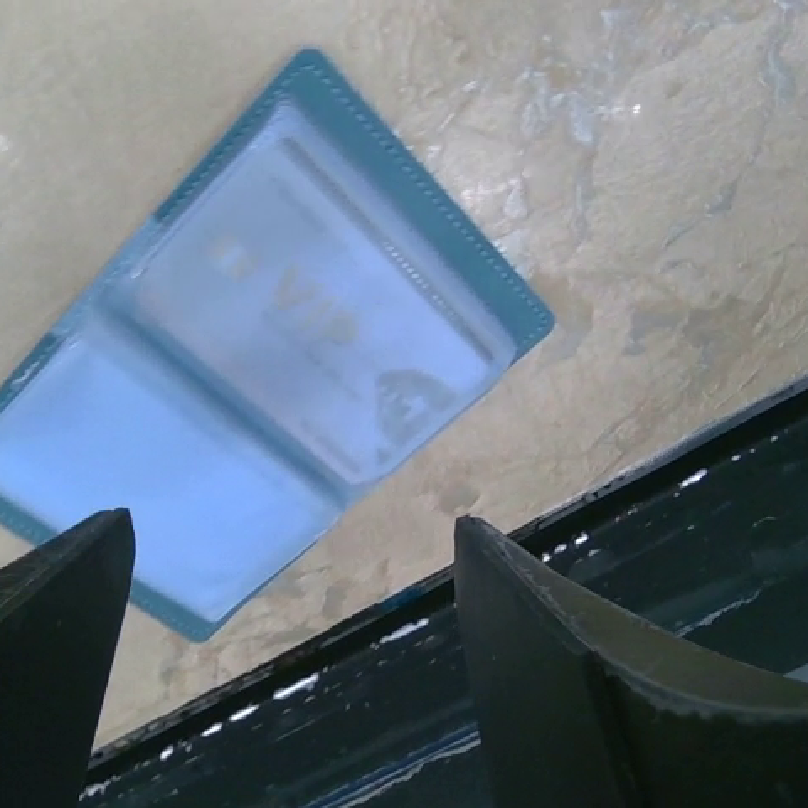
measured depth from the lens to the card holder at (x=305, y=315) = 20.1 cm
